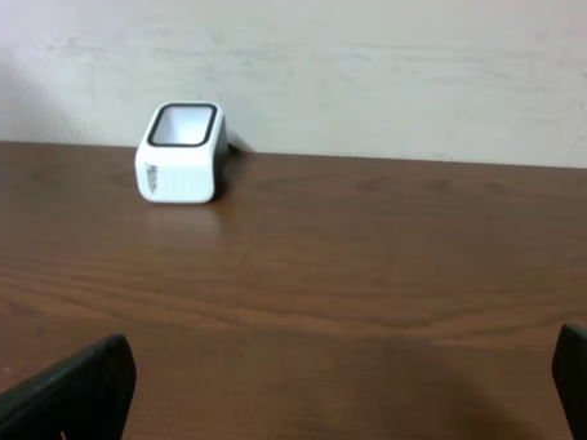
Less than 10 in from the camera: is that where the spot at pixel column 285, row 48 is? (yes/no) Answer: no
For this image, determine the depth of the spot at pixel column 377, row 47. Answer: around 52.3 cm
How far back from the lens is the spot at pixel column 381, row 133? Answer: around 58.0 cm
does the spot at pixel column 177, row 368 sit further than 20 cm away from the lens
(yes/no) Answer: yes
